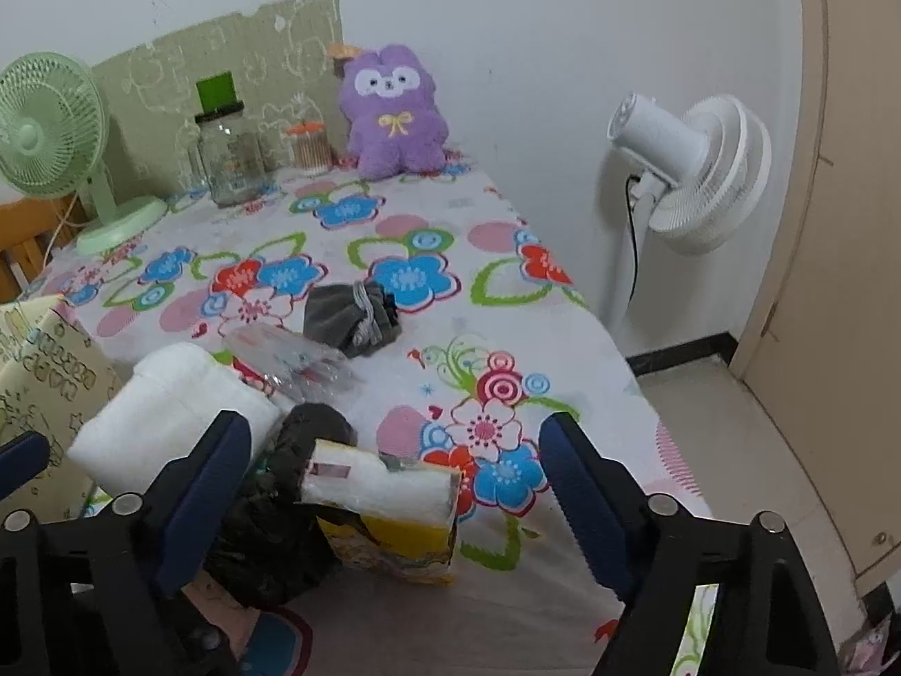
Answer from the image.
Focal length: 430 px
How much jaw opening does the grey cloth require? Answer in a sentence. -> To grasp the grey cloth, the gripper must open about 0.059 meters.
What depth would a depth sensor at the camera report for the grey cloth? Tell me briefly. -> The depth of the grey cloth is 0.261 meters.
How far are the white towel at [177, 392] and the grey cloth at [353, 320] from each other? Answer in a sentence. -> The white towel at [177, 392] and the grey cloth at [353, 320] sit about 0.118 meters from each other.
